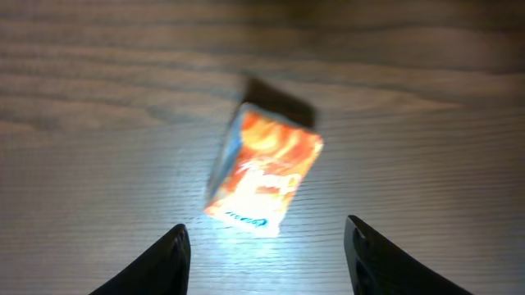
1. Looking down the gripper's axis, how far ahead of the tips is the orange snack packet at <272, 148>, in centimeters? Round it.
7cm
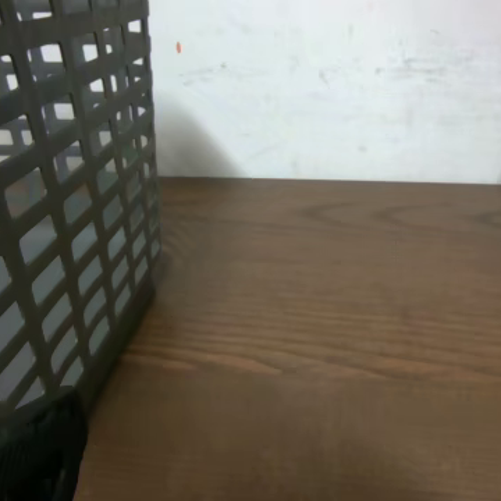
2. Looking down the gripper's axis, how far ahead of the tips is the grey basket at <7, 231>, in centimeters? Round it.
9cm
